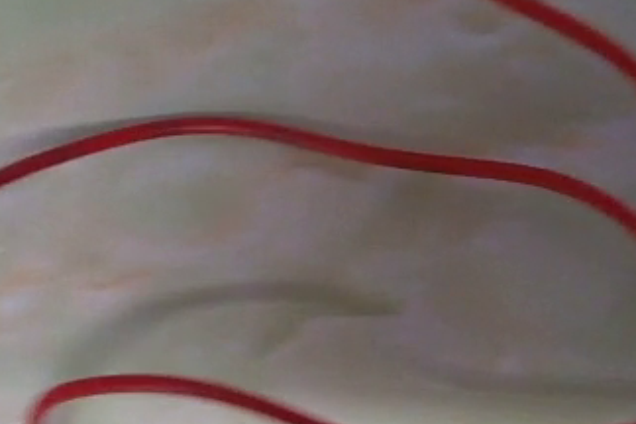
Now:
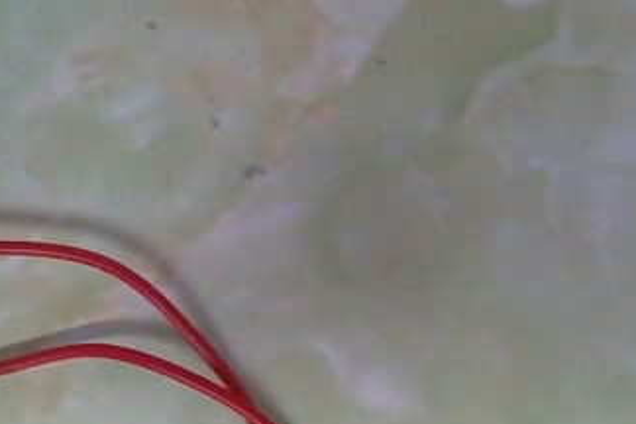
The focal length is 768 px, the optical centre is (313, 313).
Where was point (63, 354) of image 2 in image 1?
[504, 179]
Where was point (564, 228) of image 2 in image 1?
out of view
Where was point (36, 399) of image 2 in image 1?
[444, 218]
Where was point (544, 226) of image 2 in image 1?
out of view
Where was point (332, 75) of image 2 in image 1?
out of view
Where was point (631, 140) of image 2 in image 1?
out of view
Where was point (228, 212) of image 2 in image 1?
out of view
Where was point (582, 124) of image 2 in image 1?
out of view
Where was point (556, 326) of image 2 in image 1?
out of view
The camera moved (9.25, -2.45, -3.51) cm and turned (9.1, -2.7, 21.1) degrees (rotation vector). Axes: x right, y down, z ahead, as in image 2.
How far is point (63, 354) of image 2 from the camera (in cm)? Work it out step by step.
In image 1: (504, 179)
Lens distortion: small
Corrected for the turn = (504, 179) rotated by (-9.1, 2.7, -21.1) degrees = (499, 233)
Parallax in x = 499 - 63 = 436 px
Pixels from centre = 499 - 313 = 186 px
Depth = (focal length × move right - pixels from centre × move ahead) / parallax = (768 × 9.25 - 186 × (-3.51)) / 436 = (7104 - (-652.86)) / 436 = 7756.86 / 436 = 17.8 cm
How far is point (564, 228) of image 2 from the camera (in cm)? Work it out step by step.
In image 1: out of view, so can't triangulate
Depth ≈ 16.5 cm
